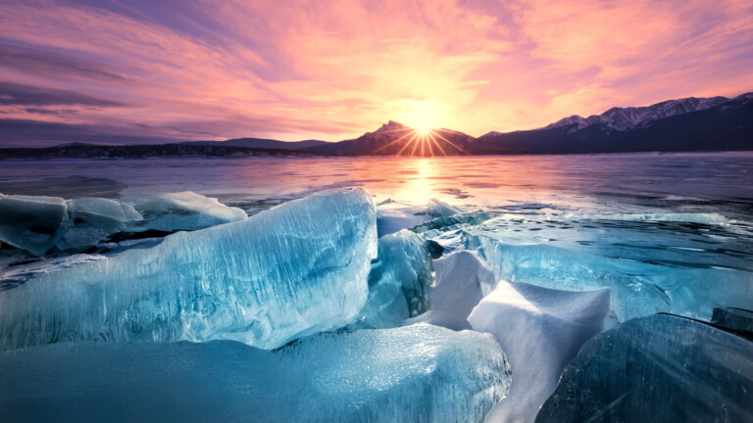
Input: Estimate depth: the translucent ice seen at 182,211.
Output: 230.9 centimetres.
